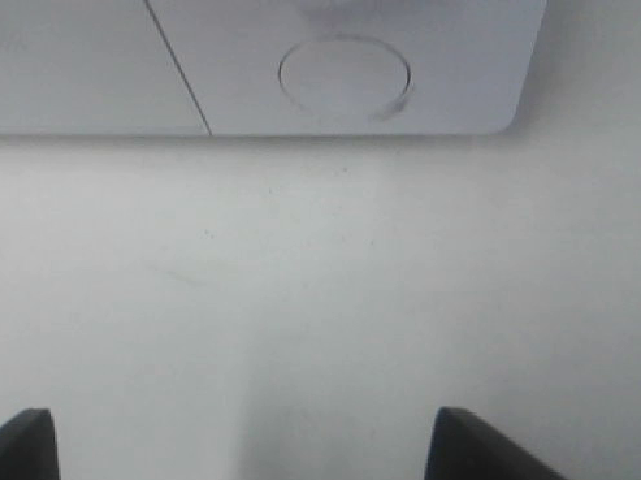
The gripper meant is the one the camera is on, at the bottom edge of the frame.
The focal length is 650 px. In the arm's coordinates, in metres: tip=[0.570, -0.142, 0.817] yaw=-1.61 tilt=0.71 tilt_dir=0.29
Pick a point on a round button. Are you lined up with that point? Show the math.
Round button: pixel (337, 77)
Where the gripper would land if lowered vertically: (300, 469)
Offset right in the picture ≈ 0.019 m
Offset up in the picture ≈ 0.100 m
Picture right, in the arm's axes = (cos(yaw), sin(yaw)) = (cos(-1.61), sin(-1.61)) = (-0.039, -0.999)
Picture up, in the arm's axes = (-sin(yaw), cos(yaw)) = (0.999, -0.039)
Move = offset right × picture right + offset up × picture up = 0.019 × (-0.039, -0.999) + 0.100 × (0.999, -0.039) = (0.099, -0.023) m
Goal = tip + move = (0.570, -0.142) + (0.099, -0.023) = (0.669, -0.165) m
Length of the move = √(0.099² + (-0.023)²) = 0.102 m
Lined up (within 0.02 m)? 0.102 ≥ 0.02, so no
